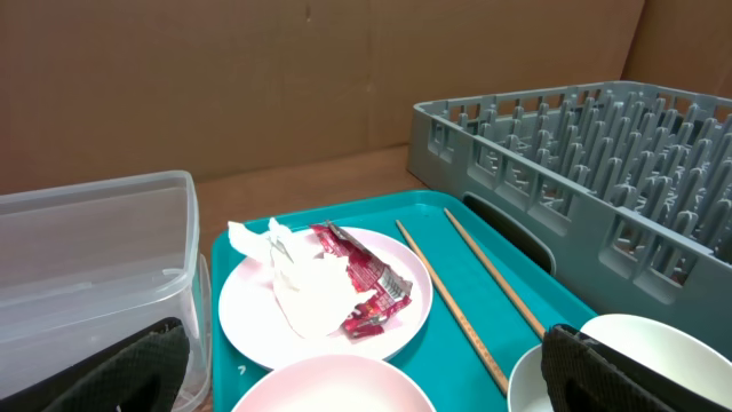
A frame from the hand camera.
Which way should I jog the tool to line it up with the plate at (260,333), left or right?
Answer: left
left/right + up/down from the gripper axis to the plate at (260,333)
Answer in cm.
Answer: left: 8.7 centimetres and down: 15.4 centimetres
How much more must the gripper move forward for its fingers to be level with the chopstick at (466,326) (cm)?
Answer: about 16.4 centimetres
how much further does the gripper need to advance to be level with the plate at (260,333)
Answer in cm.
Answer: about 15.6 centimetres
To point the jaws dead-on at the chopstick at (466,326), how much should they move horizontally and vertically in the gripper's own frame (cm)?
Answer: right: 8.3 centimetres and down: 15.4 centimetres
